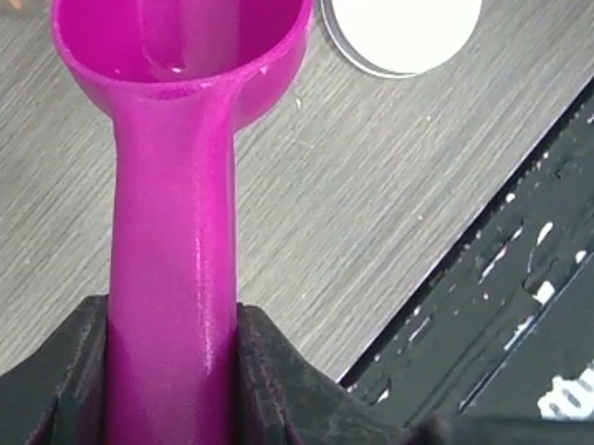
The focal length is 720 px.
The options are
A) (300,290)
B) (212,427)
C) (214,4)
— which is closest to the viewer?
(212,427)

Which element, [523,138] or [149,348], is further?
[523,138]

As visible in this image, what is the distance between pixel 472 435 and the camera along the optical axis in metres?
0.037

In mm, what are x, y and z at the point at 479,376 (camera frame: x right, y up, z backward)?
(99, -86, -417)

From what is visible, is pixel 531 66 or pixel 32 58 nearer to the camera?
pixel 32 58

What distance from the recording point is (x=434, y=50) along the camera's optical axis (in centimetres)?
38.2

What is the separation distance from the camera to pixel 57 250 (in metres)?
0.337

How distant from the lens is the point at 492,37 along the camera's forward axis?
405mm

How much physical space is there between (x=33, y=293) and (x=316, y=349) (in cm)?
15.1

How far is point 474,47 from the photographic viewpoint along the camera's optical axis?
1.318 ft

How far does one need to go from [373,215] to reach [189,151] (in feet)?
0.883

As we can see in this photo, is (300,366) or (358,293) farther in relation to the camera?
(358,293)

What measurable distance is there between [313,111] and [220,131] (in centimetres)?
24.7

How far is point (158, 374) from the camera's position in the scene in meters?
0.114

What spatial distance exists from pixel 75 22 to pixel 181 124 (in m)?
0.042

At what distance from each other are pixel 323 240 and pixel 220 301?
10.38 inches

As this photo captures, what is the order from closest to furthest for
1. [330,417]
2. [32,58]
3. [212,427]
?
[330,417] → [212,427] → [32,58]

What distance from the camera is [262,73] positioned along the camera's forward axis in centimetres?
14.1

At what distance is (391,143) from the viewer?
391mm

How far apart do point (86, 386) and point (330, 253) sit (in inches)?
11.39

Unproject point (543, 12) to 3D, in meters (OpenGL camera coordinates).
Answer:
(0.131, 0.114, -0.413)

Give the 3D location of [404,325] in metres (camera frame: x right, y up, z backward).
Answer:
(0.056, -0.056, -0.401)

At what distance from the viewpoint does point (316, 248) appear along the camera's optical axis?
382 millimetres
